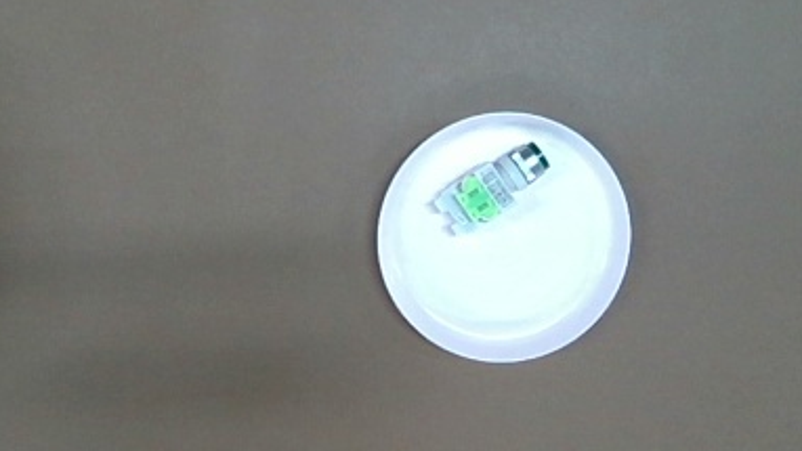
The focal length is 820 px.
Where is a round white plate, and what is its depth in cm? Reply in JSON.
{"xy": [507, 290], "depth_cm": 61.1}
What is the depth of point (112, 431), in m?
0.639
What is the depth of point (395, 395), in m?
0.628
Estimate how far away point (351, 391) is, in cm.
62.9
